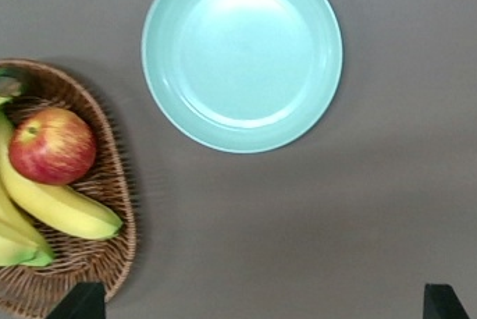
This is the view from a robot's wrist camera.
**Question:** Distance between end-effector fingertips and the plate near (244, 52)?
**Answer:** about 39.9 centimeters

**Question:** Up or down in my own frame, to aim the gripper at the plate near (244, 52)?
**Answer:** up

